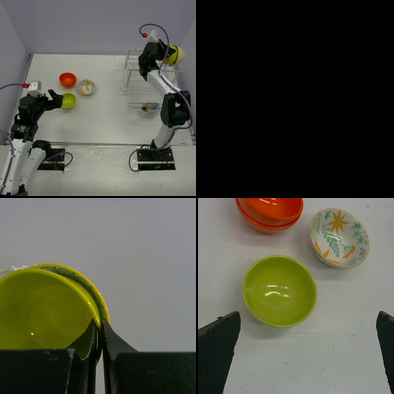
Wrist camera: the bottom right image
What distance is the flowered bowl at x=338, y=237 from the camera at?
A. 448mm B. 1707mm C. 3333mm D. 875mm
A
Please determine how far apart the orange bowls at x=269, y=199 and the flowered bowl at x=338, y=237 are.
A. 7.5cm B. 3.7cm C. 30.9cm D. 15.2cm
D
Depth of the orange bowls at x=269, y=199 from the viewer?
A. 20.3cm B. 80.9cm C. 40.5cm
C
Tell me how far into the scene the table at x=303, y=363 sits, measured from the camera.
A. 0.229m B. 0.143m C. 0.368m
C
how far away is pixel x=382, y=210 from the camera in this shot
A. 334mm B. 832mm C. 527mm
C
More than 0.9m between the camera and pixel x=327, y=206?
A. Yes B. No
B
